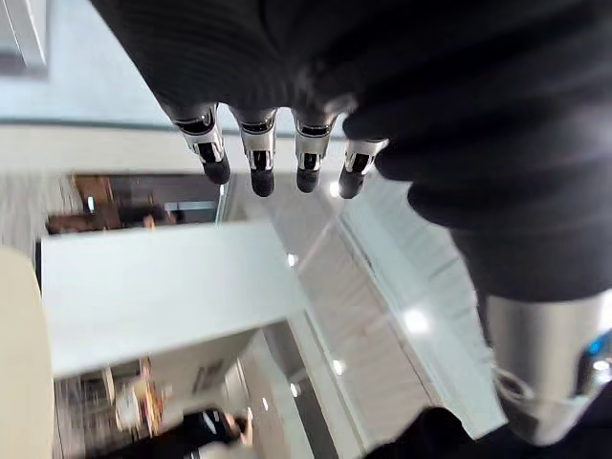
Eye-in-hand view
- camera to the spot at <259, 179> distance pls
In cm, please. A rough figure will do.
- 19 cm.
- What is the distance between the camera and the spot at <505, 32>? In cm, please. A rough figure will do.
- 4 cm.
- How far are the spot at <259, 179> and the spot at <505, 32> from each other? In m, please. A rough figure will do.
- 0.16 m.
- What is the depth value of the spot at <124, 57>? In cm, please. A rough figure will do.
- 68 cm.
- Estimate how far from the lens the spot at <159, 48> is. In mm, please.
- 64 mm.
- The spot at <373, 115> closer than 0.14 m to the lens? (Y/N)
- Y.
